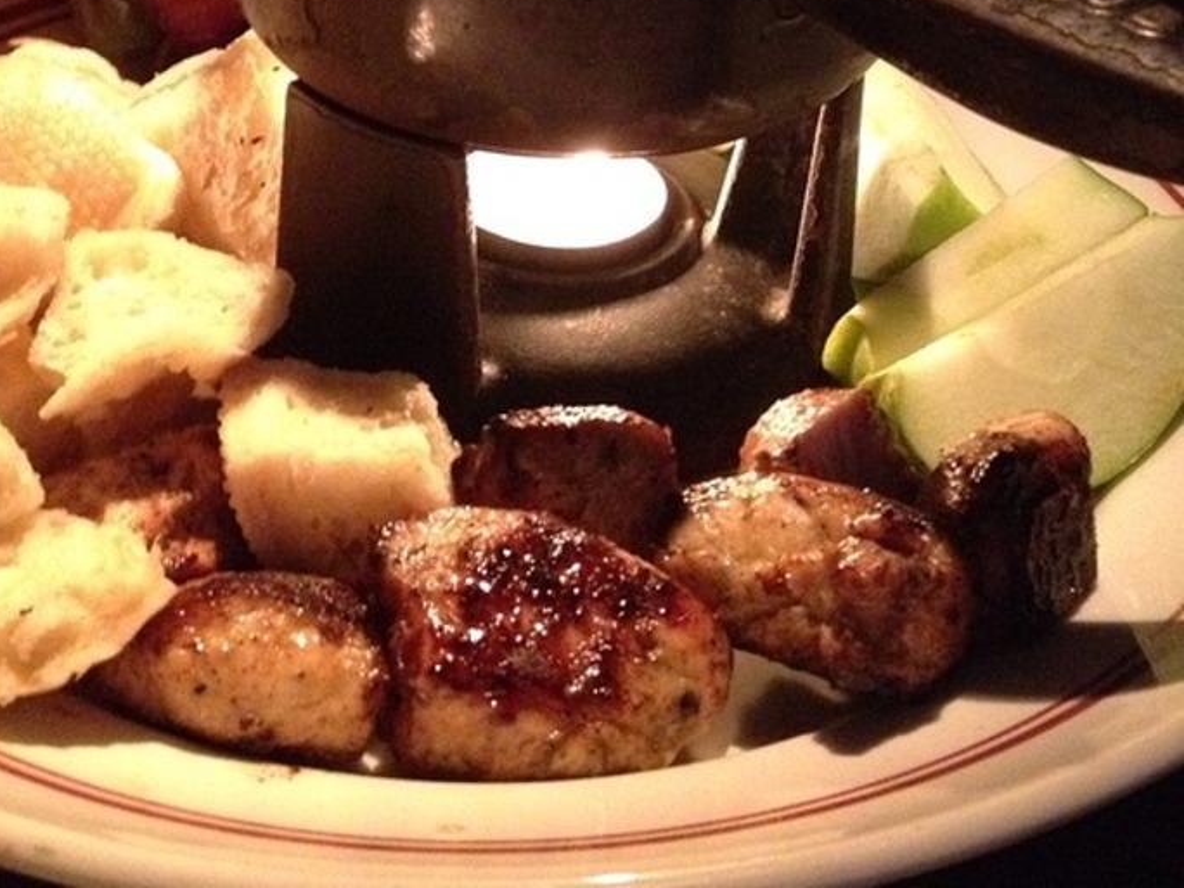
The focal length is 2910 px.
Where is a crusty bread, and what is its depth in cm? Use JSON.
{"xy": [12, 617], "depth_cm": 42.3}
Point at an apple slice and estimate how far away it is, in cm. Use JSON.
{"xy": [980, 265], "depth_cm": 52.2}
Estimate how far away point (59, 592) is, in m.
0.425
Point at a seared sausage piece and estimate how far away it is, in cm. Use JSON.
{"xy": [537, 649], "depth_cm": 42.3}
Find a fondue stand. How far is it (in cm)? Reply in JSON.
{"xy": [585, 303], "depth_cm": 52.6}
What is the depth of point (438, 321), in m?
0.488
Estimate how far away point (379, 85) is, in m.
0.455
